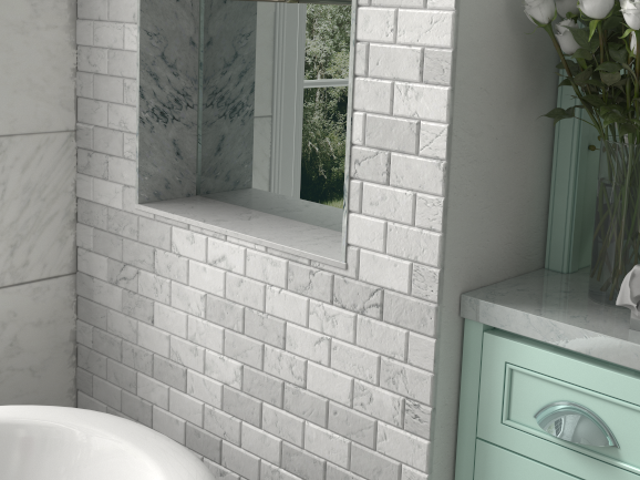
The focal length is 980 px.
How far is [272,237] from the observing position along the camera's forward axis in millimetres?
2144

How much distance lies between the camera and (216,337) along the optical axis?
2291 millimetres

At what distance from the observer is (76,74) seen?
2.55 m

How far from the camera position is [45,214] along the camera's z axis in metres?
2.58

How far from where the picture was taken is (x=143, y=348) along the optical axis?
2511 millimetres

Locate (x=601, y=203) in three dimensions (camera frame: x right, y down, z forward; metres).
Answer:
(0.52, -0.07, 1.80)

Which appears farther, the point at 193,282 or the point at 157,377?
the point at 157,377

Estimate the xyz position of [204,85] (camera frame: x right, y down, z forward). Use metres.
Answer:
(-0.29, -0.39, 2.48)

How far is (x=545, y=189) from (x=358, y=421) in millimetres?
609

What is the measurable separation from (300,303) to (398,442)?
13.9 inches

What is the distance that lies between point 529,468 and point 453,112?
2.18ft

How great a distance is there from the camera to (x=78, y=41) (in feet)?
8.29

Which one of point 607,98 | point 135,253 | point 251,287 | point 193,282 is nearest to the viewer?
point 607,98

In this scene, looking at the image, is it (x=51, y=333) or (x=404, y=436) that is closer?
(x=404, y=436)

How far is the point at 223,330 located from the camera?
2.27 metres

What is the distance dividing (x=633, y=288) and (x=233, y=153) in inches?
44.2

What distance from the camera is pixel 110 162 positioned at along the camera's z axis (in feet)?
8.20

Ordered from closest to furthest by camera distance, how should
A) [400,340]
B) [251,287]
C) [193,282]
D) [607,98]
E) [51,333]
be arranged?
[607,98]
[400,340]
[251,287]
[193,282]
[51,333]

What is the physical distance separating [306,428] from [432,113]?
2.49ft

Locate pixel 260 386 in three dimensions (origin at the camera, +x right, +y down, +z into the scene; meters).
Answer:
(-0.13, 0.32, 2.20)

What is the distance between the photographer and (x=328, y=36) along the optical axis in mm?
2156

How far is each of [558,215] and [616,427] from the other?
495 mm

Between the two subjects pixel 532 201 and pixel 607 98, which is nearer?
pixel 607 98
